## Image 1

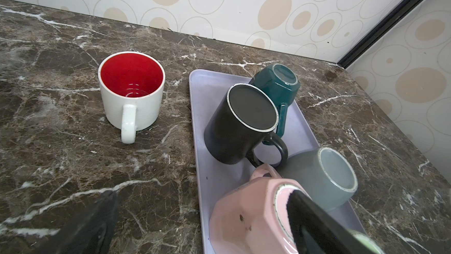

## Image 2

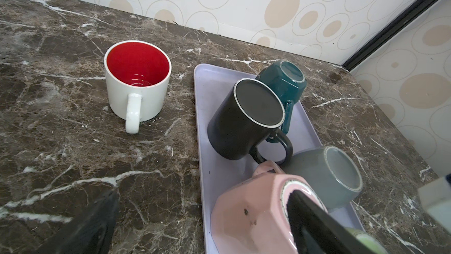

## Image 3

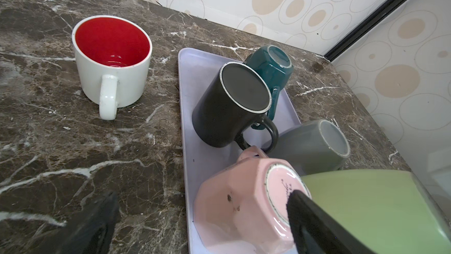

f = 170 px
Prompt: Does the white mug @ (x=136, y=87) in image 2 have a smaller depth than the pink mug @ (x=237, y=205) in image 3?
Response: no

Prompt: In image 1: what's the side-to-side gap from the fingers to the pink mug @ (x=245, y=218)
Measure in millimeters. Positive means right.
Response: +41

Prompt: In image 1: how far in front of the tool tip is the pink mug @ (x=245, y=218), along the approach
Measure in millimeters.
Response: 33

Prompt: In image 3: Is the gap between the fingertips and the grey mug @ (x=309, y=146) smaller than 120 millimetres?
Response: no

